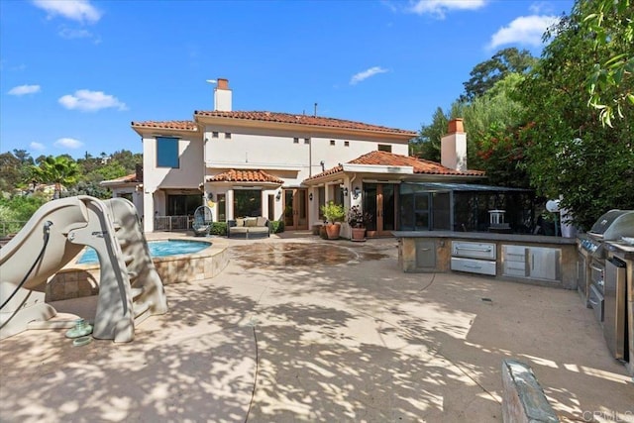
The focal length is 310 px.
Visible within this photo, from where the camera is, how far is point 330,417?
253 centimetres

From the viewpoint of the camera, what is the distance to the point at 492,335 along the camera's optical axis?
165 inches

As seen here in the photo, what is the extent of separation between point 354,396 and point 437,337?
1809mm

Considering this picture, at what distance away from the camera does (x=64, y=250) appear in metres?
4.20

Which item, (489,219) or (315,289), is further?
(489,219)

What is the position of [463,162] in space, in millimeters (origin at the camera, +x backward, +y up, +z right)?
(-18047, 2835, 8533)

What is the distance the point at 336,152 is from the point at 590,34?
14.7 m

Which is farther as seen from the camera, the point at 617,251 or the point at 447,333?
the point at 447,333

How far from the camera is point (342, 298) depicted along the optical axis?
585cm

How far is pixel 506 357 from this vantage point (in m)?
3.54

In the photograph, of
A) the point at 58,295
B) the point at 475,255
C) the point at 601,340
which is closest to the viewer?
the point at 601,340

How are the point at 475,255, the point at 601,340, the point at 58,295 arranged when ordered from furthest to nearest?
the point at 475,255 > the point at 58,295 > the point at 601,340

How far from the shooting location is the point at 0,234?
43.7 feet

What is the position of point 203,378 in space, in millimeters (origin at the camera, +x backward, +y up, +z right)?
(-3061, -1658, -1123)

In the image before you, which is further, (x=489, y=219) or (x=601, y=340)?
(x=489, y=219)

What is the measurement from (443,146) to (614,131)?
13125mm

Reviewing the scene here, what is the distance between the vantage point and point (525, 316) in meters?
4.93

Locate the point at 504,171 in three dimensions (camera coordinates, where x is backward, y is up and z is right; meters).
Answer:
(-16.22, 2.08, 9.85)

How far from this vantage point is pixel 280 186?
746 inches

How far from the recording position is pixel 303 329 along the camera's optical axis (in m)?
4.35

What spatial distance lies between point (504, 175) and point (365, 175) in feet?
24.7

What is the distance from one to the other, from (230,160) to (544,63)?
15.5m

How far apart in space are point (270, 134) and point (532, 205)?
48.8 ft
